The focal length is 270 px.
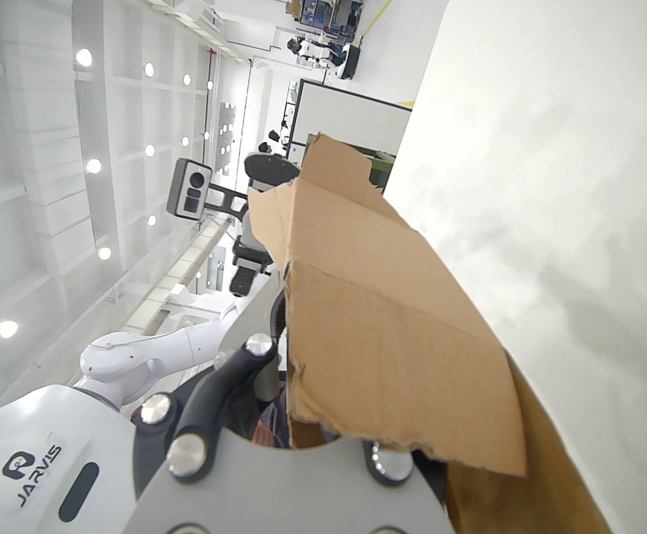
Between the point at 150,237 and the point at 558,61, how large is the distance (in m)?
6.992

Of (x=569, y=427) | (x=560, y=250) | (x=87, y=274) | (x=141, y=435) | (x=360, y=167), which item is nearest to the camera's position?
(x=141, y=435)

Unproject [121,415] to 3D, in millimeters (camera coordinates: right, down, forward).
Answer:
(-339, 250, 410)

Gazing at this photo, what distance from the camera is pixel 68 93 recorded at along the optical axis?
139.86 inches

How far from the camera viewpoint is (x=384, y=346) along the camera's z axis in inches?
3.09

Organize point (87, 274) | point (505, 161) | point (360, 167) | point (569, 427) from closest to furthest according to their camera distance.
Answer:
point (360, 167), point (569, 427), point (505, 161), point (87, 274)

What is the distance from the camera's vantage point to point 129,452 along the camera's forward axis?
36.2cm

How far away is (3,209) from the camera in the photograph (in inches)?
122.09

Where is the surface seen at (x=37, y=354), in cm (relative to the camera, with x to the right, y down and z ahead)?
(-428.5, 131.2, 348.1)

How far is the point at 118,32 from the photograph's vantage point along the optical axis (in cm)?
386.8

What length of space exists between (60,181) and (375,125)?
4.866 metres

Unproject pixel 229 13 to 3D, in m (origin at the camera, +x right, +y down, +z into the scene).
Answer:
(-1.807, -4.885, 4.876)

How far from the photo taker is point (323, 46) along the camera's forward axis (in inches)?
153.17

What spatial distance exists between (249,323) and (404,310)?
5.3 cm

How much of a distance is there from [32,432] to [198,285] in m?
6.405

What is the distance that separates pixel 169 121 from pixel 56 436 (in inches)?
277.07

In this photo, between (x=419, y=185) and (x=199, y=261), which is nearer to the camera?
(x=419, y=185)

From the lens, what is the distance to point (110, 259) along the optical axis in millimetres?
4772

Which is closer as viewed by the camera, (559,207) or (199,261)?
(559,207)

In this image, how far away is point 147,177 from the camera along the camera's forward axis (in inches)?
210.14

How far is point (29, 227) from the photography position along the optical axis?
3497 mm

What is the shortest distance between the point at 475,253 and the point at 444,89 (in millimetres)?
279

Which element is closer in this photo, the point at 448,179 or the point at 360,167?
the point at 360,167
